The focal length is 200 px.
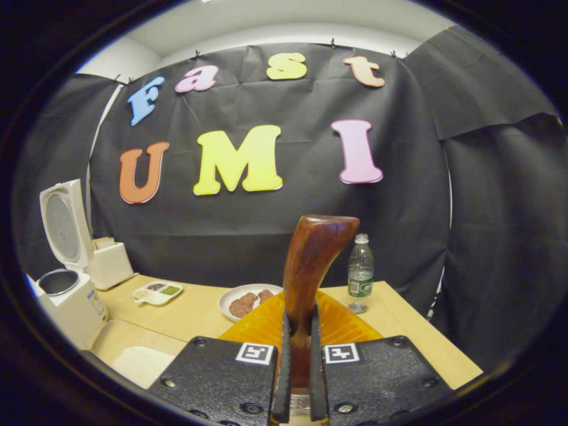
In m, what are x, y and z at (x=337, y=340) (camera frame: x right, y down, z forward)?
(0.025, 0.071, 0.073)

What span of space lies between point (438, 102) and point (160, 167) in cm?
130.4

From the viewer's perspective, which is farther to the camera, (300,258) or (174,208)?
(174,208)

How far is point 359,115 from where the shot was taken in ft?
2.129

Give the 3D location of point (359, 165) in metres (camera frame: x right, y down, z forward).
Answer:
(0.272, -0.197, 0.644)

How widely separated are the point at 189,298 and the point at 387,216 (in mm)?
772

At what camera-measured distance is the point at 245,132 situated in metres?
0.699

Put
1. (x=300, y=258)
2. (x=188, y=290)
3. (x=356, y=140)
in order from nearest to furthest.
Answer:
(x=300, y=258) < (x=188, y=290) < (x=356, y=140)

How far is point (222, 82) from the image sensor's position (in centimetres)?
68.1

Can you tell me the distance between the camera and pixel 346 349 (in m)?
0.059

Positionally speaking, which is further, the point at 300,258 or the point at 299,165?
the point at 299,165

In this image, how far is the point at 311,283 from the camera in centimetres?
9.4

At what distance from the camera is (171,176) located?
27.23 inches

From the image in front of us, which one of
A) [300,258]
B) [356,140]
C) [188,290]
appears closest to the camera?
[300,258]

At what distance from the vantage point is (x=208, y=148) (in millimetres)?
700

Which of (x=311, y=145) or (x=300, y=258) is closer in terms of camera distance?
(x=300, y=258)

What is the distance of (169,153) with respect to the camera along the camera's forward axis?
690 millimetres

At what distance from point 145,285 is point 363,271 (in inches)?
27.85

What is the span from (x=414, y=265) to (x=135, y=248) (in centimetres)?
124.2

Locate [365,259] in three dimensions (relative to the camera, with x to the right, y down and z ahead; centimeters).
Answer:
(17.9, 11.6, 38.6)

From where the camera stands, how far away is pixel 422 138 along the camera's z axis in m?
0.620

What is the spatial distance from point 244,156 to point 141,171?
0.503 metres

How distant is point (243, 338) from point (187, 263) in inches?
28.78
